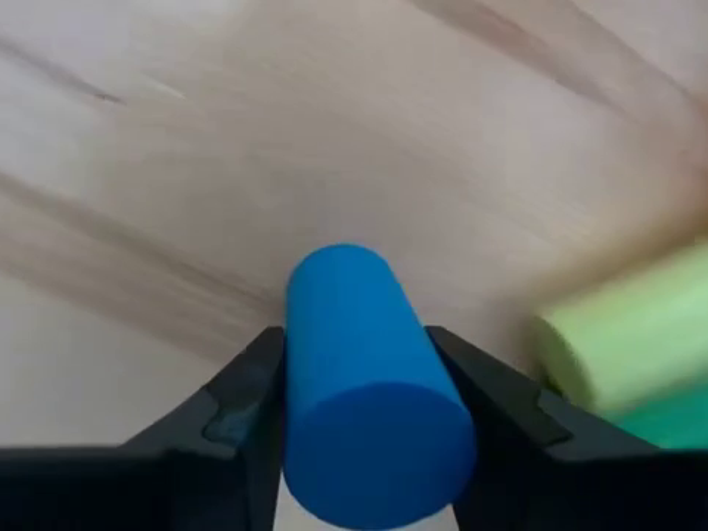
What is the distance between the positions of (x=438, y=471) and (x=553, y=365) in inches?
2.66

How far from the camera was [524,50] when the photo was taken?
0.113 meters

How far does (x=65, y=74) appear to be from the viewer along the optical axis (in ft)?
0.326

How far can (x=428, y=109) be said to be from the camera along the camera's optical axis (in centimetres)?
11.5

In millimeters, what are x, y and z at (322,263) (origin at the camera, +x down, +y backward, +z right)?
(-1, -117, -8)

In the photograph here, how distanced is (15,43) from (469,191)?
0.358ft

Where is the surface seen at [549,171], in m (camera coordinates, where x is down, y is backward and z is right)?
(-0.024, -0.126, 0.049)

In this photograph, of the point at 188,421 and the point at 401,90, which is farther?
the point at 401,90

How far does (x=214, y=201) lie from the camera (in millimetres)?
116

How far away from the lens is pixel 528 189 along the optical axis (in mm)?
127

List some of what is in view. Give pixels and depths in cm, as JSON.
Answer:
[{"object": "blue cylinder", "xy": [362, 384], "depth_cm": 7.0}, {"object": "light green cylinder", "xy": [664, 325], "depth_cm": 11.9}]

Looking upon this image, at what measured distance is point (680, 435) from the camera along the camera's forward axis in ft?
0.403

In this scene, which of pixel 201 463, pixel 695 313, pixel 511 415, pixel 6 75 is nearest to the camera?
pixel 201 463

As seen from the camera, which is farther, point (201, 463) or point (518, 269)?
point (518, 269)

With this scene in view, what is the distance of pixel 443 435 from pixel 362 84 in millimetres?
77

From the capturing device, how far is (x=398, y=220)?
12.5 centimetres

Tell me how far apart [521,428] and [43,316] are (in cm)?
11.9

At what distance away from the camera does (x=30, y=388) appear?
0.423ft
